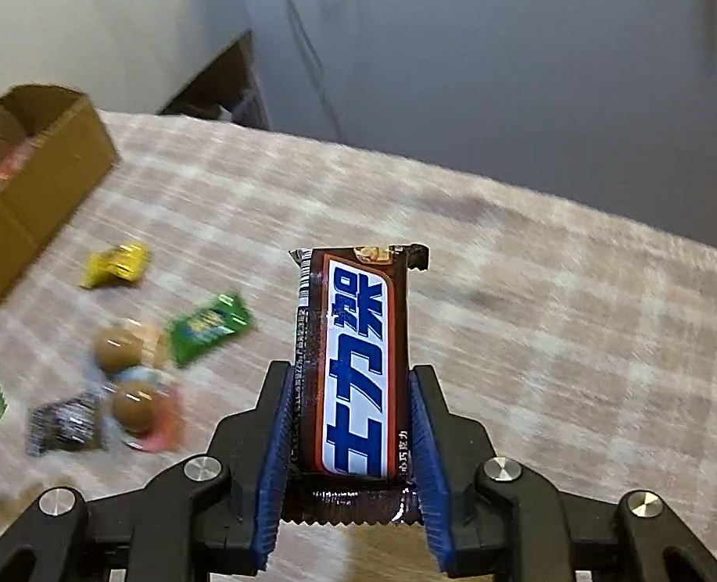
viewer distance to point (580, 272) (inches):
8.9
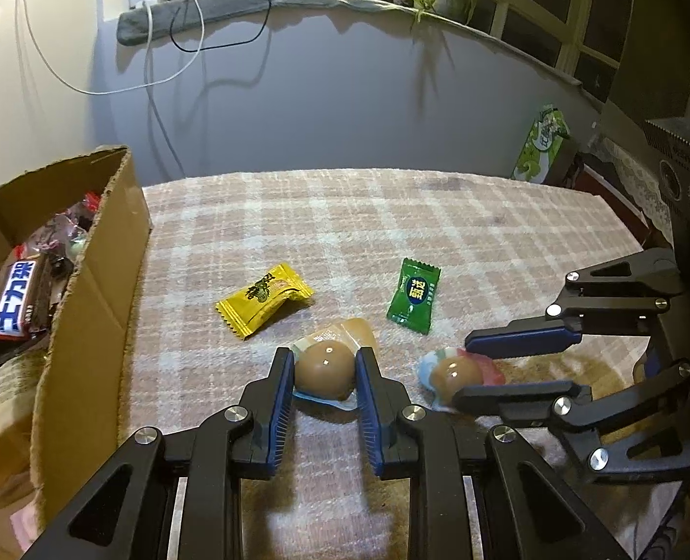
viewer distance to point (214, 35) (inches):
15.0
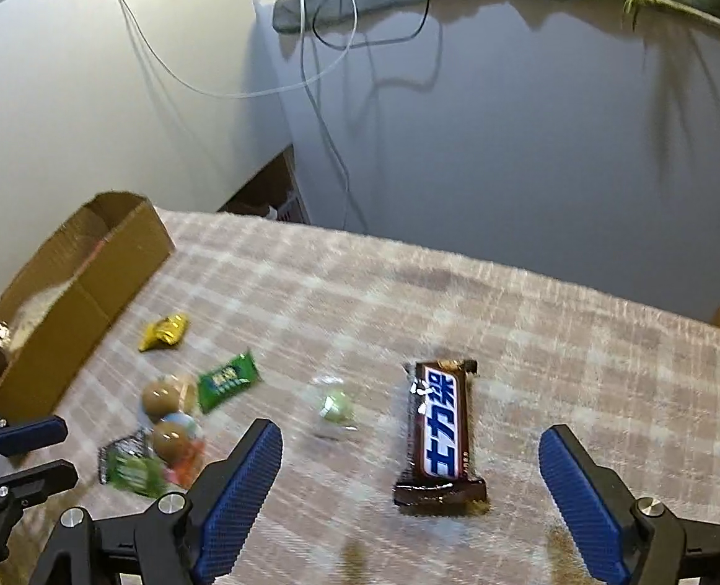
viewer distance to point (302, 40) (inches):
23.3
